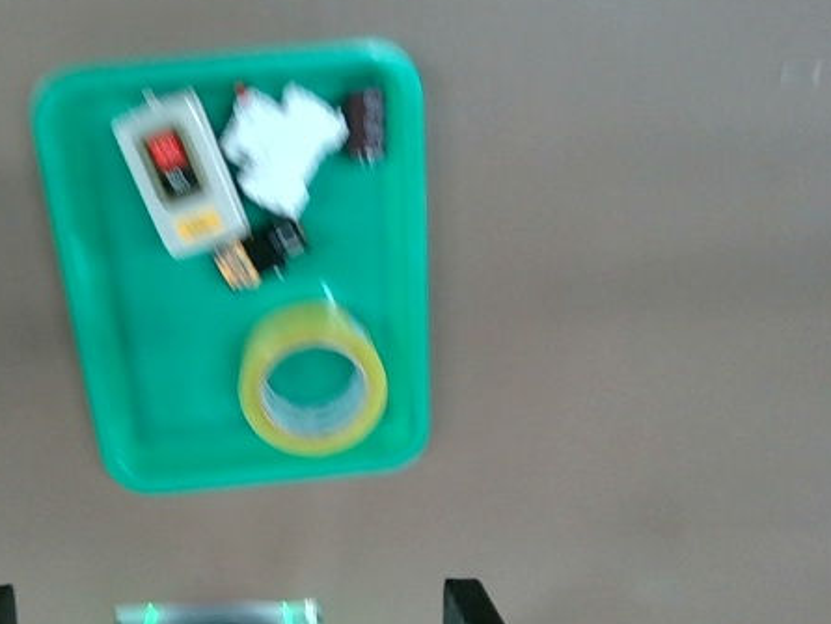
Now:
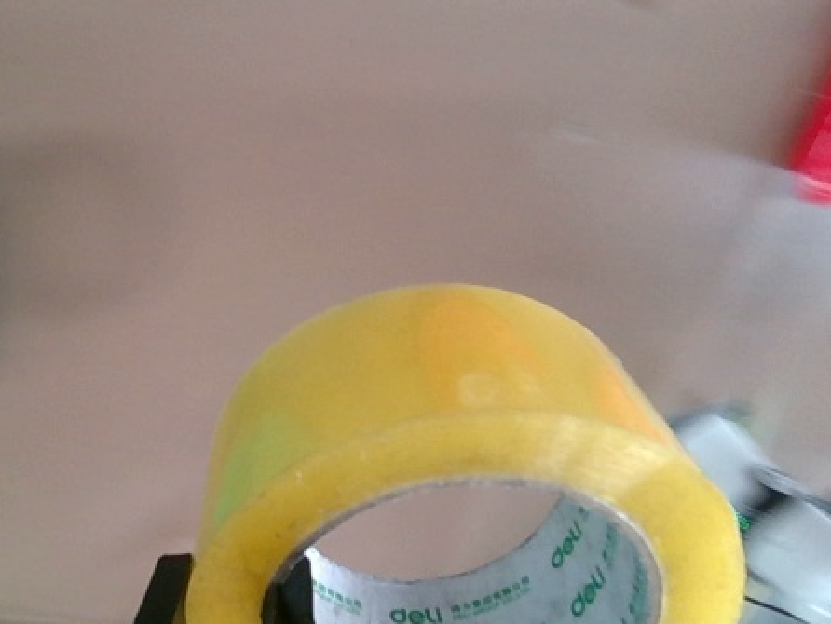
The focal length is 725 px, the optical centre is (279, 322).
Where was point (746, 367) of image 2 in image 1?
out of view
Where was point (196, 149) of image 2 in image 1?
[622, 264]
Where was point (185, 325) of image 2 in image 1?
[597, 417]
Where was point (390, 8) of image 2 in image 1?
[806, 136]
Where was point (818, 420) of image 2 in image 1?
out of view
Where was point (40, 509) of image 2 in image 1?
[450, 577]
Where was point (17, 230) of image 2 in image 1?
[473, 329]
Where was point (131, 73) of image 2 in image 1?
[575, 205]
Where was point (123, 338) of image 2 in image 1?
[542, 425]
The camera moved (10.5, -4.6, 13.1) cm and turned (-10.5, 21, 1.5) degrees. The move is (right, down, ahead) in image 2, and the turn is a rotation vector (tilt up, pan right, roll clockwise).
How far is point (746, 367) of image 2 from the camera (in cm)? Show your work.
Match in image 1: out of view, so can't triangulate
Depth ≈ 91.0 cm
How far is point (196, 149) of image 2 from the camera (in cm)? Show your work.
Match in image 1: (622, 264)
Lens distortion: small
With the camera's turn undone = (622, 264) rotated by (10.5, -21, -1.5) degrees = (336, 132)
Shift in x = 336 − 196 = 140 px
Pixels from centre = 336 − 279 = 57 px
Depth = (focal length × move right − pixels from centre × move ahead) ÷ shift = (725 × 10.5 − 57 × 13.1) ÷ 140 = (7612.5 − 746.7) ÷ 140 = 6865.8 ÷ 140 = 49.0 cm
